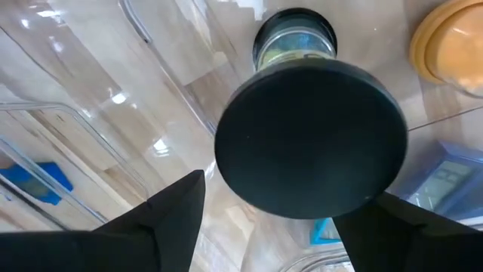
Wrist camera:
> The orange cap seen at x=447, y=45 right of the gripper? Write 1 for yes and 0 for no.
1
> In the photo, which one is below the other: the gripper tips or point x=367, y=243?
point x=367, y=243
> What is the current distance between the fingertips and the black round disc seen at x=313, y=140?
about 5.3 centimeters
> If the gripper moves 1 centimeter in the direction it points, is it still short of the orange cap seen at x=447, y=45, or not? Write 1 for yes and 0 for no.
1
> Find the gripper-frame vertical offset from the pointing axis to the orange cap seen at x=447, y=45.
up 5.5 centimeters
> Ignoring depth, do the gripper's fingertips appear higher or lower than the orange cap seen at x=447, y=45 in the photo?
lower
